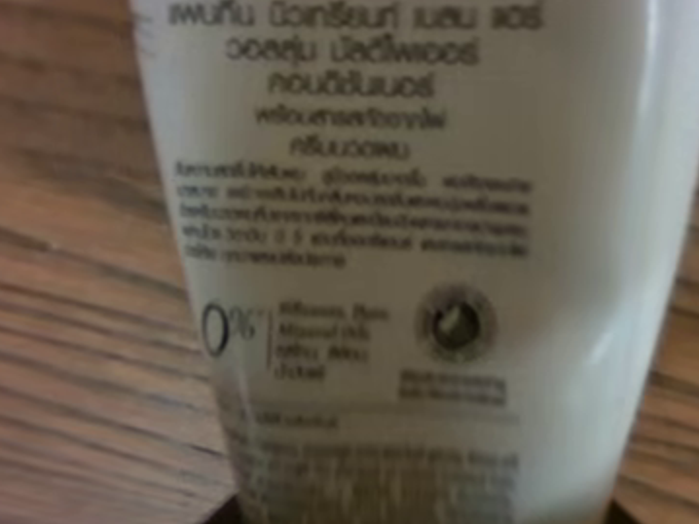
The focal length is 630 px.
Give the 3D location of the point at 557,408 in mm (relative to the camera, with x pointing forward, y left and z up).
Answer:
(76, -26, -18)

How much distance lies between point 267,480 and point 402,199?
1.44 inches

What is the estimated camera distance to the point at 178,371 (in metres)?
0.12

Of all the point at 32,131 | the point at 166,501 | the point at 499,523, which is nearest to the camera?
the point at 499,523

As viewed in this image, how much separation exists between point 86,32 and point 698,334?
0.11 metres

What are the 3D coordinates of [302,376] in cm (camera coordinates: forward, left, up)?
(7.5, 0.5, -1.3)

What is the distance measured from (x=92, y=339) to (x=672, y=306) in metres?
0.10

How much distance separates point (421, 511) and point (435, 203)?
36 mm

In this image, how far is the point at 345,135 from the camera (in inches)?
3.03

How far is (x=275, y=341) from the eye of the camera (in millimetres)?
76

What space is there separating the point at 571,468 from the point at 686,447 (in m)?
0.05

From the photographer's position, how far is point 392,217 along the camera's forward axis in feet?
0.25

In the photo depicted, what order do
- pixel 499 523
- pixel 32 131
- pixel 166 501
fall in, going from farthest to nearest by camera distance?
1. pixel 166 501
2. pixel 32 131
3. pixel 499 523

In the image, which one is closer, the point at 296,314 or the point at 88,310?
the point at 296,314

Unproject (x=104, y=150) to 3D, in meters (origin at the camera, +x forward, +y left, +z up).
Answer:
(0.104, 0.038, 0.017)

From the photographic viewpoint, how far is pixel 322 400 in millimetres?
74

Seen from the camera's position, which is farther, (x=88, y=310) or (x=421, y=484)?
(x=88, y=310)

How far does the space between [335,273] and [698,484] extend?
0.09 meters

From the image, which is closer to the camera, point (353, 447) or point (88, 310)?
point (353, 447)

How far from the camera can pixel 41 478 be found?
0.415 ft

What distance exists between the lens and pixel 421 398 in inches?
2.88

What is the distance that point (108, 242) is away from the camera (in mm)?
109

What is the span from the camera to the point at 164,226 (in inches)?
4.22
